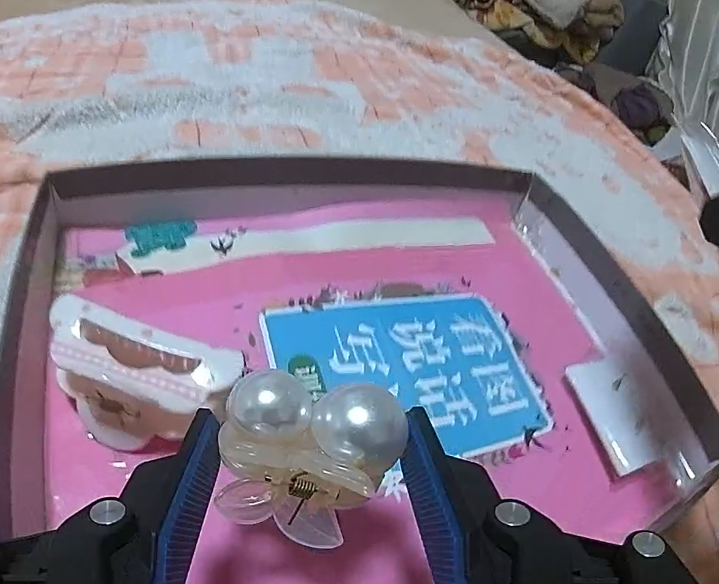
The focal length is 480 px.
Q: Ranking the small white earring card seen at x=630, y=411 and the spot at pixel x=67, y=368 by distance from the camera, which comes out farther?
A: The small white earring card seen at x=630, y=411.
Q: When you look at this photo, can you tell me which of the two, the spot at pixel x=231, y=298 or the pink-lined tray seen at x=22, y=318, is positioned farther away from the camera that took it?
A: The spot at pixel x=231, y=298.
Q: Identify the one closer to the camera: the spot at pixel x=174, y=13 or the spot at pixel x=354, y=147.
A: The spot at pixel x=354, y=147.
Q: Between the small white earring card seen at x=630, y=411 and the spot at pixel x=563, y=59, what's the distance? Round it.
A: 167 cm.
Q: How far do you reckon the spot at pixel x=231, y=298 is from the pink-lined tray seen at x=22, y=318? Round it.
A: 9 cm.
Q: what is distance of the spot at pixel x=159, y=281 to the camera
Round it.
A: 21 cm.
